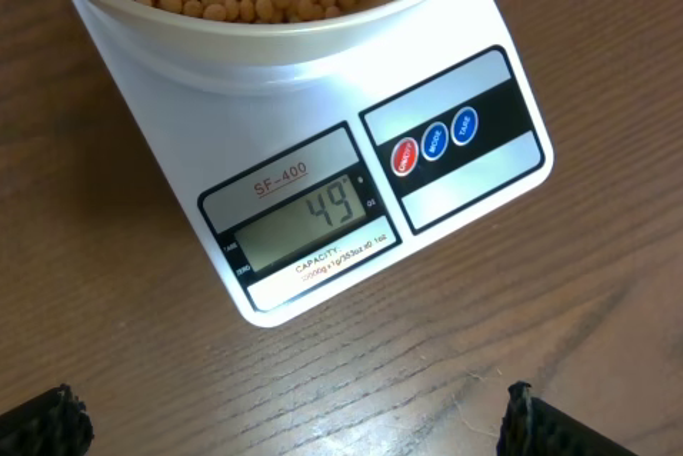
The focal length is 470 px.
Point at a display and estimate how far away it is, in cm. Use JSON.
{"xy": [327, 209], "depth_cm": 18.9}
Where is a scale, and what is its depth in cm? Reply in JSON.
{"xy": [337, 156], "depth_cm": 18.6}
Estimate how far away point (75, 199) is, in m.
0.195
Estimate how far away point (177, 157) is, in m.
0.177
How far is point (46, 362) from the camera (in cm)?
19.5
